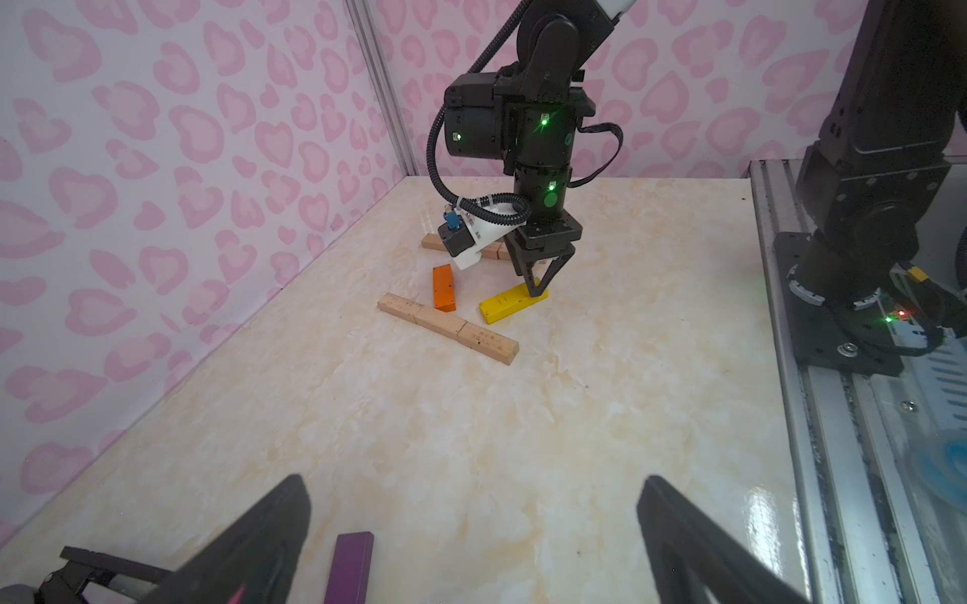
Input: How far does the hand have to reach forward to get level with the purple block at (349, 567)?
Output: 3.6 in along the approach axis.
Input: How far should the end effector advance along its axis to be level with the orange block at (442, 287)?
Output: Looks like 15.3 in.
Input: Which vertical way does the arm shift, in its camera's picture, to aim straight at the purple block at (349, 567)?
Output: That's a move down.
Input: What is the distance that the fingertips are from the yellow block at (509, 306)?
Output: Approximately 14.1 in.
Input: With respect to the gripper, is the purple block at (349, 567) located on the left or on the right?
Output: My answer: left.
Input: I need to line up with the orange block at (442, 287). How far sideways?
Output: Estimate: 1.7 in left.
